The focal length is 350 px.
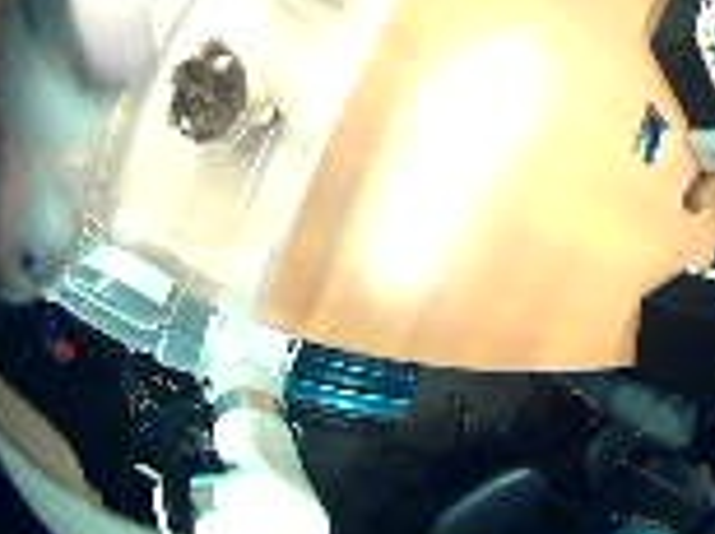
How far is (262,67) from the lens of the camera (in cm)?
42.6

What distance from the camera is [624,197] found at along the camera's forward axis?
0.652m

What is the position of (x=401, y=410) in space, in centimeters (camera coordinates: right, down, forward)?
(6.3, 28.0, 71.0)

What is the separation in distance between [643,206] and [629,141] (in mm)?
195

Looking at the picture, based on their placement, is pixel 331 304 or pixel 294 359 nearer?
pixel 331 304

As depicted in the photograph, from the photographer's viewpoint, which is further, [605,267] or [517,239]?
[605,267]

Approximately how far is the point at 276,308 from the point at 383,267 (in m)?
0.167

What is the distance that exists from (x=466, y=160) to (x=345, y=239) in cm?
22.5

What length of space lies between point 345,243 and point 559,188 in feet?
1.366

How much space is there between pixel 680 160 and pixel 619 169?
13.08 inches

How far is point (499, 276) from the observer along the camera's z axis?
62.2 centimetres

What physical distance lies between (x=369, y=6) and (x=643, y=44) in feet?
2.511

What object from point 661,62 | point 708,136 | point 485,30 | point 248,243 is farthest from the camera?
point 708,136

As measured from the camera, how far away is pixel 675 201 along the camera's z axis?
719 millimetres

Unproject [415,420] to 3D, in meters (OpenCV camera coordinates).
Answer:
(0.210, 0.727, 1.709)

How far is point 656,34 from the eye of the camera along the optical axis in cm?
49.5

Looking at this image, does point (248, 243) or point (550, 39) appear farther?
point (550, 39)

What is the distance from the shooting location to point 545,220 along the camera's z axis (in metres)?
0.610

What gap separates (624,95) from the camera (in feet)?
1.825

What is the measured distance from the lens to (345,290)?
0.561 metres

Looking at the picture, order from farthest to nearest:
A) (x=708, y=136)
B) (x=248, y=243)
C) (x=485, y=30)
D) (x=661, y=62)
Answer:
(x=708, y=136), (x=661, y=62), (x=485, y=30), (x=248, y=243)

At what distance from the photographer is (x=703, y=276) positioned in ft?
2.457

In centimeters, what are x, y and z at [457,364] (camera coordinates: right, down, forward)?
(16.7, 18.5, 65.8)
